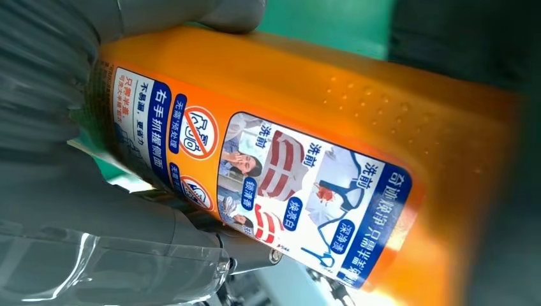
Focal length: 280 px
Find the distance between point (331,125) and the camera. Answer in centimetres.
7.4 centimetres
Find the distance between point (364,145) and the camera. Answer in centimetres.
7.1 centimetres
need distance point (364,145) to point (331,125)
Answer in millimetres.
10 millimetres
